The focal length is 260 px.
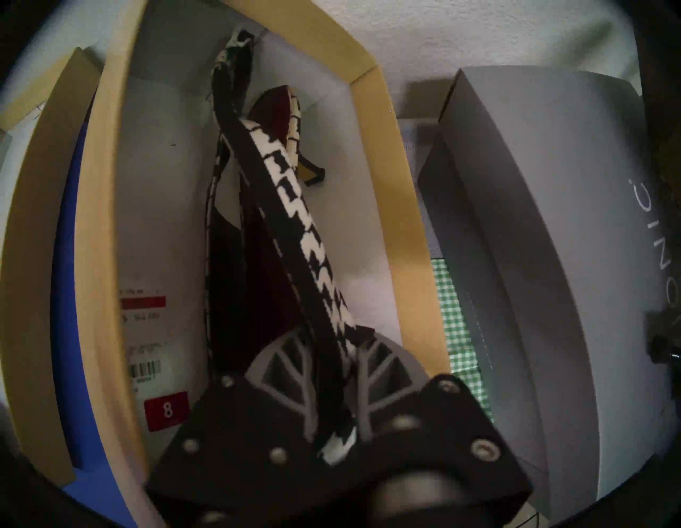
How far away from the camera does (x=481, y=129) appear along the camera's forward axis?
136mm

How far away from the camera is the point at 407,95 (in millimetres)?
236

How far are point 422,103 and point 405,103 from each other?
18 mm

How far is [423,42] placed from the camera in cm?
17.7

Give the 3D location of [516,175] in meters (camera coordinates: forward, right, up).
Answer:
(0.117, 0.087, 0.043)

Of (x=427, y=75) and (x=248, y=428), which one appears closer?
(x=248, y=428)

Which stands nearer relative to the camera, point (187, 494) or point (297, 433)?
point (187, 494)

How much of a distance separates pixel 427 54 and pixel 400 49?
2.5 cm

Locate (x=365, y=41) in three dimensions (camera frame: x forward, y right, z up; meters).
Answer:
(0.176, 0.020, 0.169)

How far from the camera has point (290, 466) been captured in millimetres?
52

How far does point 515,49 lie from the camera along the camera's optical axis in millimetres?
174

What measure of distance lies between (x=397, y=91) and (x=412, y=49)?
0.05m

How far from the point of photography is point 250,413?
66 millimetres

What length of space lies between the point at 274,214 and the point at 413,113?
243 mm

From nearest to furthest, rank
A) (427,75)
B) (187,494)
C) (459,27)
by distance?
1. (187,494)
2. (459,27)
3. (427,75)

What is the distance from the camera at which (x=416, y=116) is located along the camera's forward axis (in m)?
0.26

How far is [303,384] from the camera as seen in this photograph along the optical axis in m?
0.08

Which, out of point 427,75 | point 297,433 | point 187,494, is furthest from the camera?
point 427,75

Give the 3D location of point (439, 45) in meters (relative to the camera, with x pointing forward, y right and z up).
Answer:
(0.180, 0.081, 0.174)

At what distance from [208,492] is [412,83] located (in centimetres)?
29.2

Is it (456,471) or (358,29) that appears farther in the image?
(358,29)

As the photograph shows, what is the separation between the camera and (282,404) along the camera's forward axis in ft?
0.23

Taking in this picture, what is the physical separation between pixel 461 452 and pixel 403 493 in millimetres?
17
